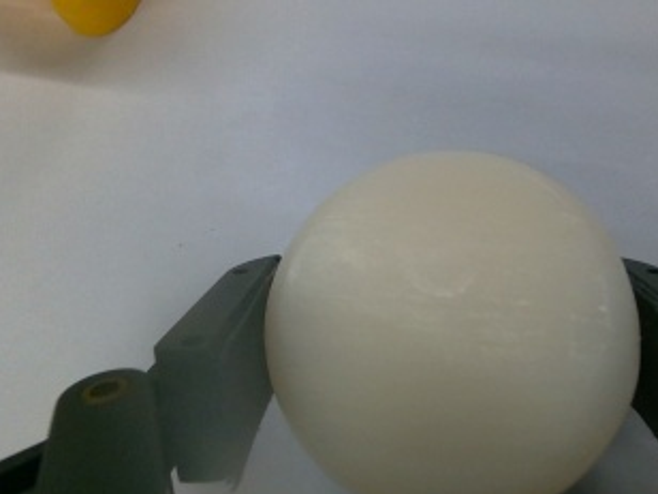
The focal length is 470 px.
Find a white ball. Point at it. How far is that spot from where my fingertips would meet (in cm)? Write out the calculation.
Where the fingertips would meet: at (437, 283), depth ≈ 11.2 cm
White ball: at (453, 336), depth ≈ 7.0 cm
Forward = object depth − fingertip depth = 7.0 − 11.2 = -4.2 cm
Right of the fingertips ≈ -0.1 cm
Down from the fingertips ≈ 0.6 cm
Distance = √(forward² + right² + down²) = √((-4.2)² + (-0.1)² + 0.6²) = 4.2 cm
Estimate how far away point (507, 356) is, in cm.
6.9
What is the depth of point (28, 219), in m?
0.15
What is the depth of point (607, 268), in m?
0.08
